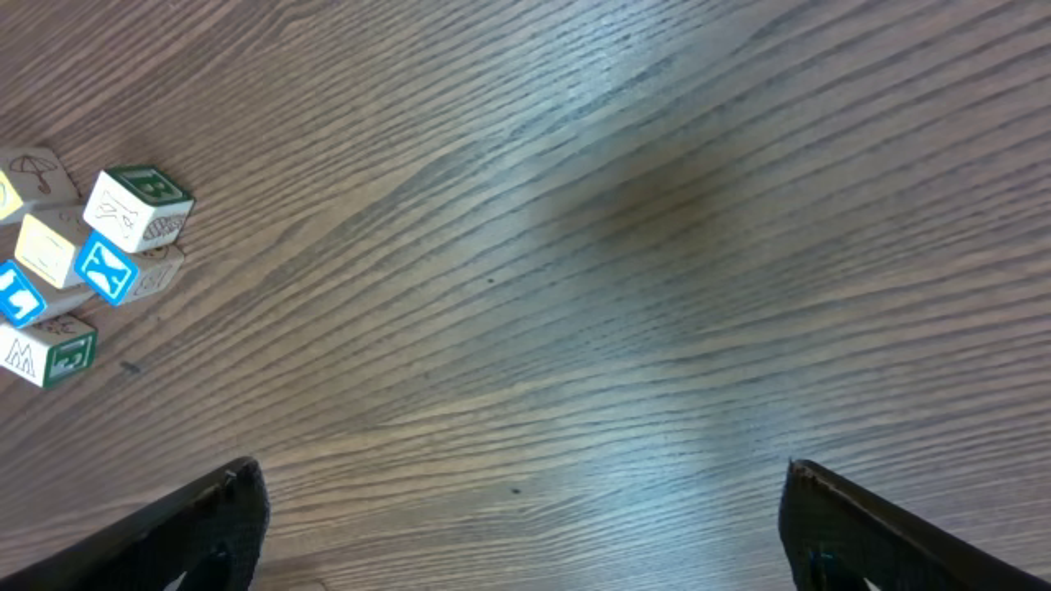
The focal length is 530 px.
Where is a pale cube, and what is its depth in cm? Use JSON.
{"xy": [53, 237], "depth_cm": 26.7}
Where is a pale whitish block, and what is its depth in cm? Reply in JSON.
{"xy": [38, 187], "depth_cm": 27.3}
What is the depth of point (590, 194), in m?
0.24
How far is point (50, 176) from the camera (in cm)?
28.0
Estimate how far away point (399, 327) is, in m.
0.28
